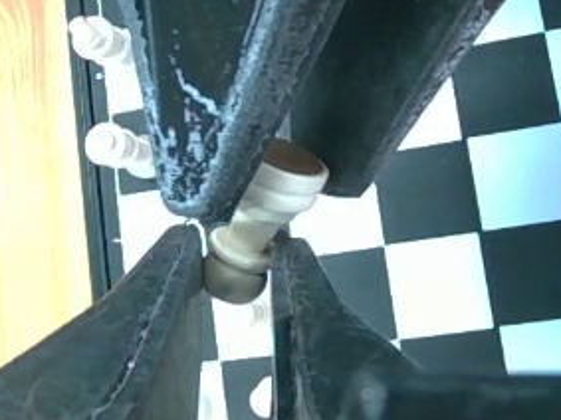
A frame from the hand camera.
Which one is more in the foreground, the spot at pixel 14,151 or the spot at pixel 143,10? Tell me briefly.
Looks like the spot at pixel 143,10.
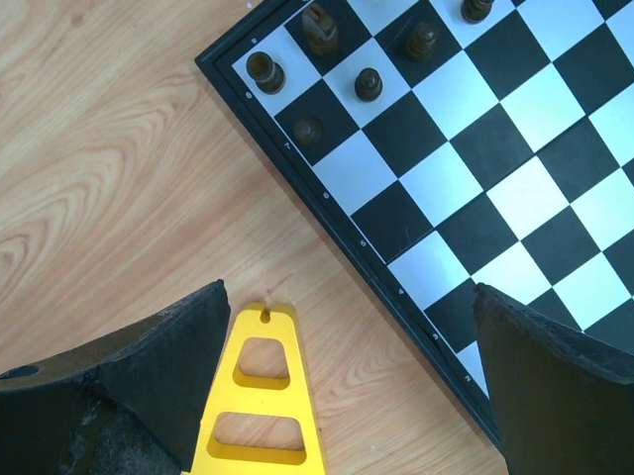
Which one is more in the foreground, the spot at pixel 529,202 or the spot at pixel 281,270? Tell me briefly.
Looks like the spot at pixel 529,202.
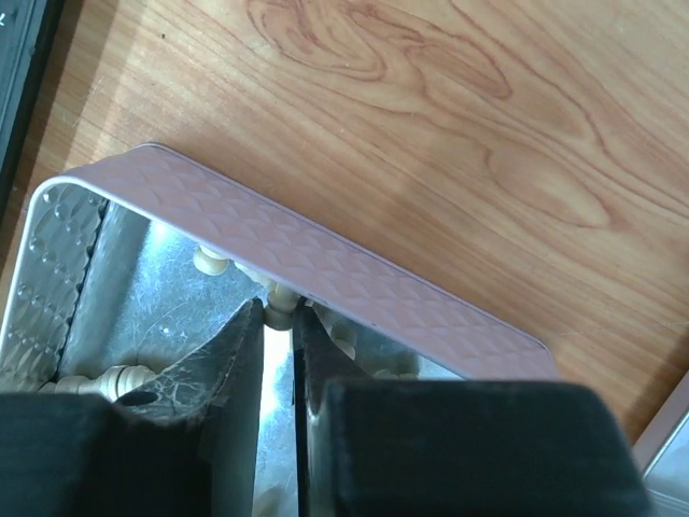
Which one is more in the foreground, the spot at pixel 190,404 or the spot at pixel 644,292? Tell me briefly.
Looks like the spot at pixel 190,404.
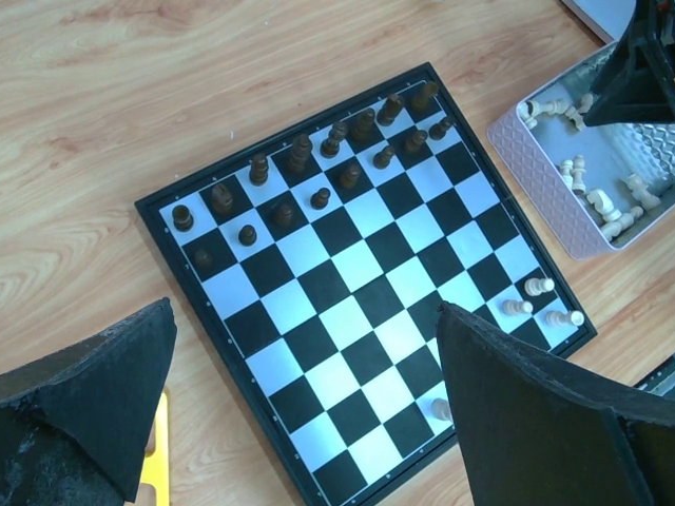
Which one is more in the foreground, the spot at pixel 326,423 or the spot at pixel 536,385? Tell me briefly.
Looks like the spot at pixel 536,385.
